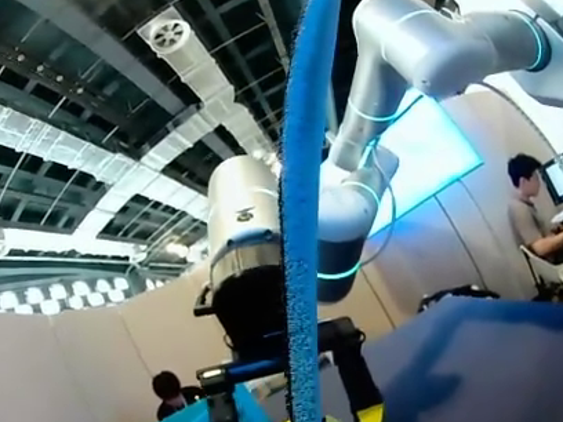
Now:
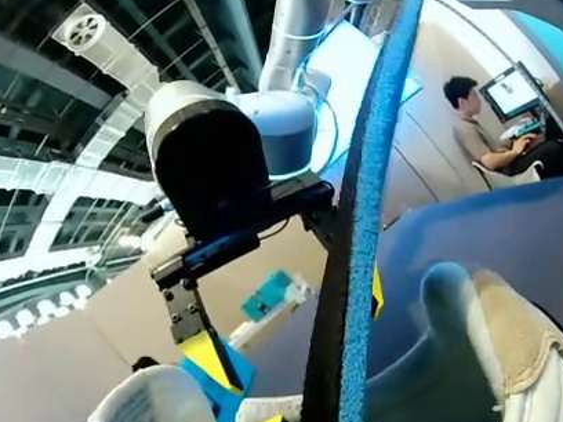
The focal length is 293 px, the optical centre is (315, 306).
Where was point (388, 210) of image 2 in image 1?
[430, 279]
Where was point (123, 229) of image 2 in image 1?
[173, 236]
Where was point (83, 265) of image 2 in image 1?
[126, 259]
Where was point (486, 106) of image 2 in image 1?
[543, 188]
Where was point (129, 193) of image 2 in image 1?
[185, 203]
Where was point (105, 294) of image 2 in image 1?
[142, 300]
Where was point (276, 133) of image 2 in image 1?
[332, 238]
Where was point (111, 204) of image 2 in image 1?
[166, 209]
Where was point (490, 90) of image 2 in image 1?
[548, 169]
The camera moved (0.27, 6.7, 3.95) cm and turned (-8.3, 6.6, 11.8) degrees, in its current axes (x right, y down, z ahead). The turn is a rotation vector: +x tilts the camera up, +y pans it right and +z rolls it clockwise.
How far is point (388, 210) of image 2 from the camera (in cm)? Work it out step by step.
In image 1: (430, 279)
Lens distortion: too large to triangulate
Depth by eye ≈ 200.9 cm
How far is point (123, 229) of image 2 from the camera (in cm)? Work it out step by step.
In image 1: (173, 236)
Lens distortion: too large to triangulate
Depth by eye ≈ 572.2 cm
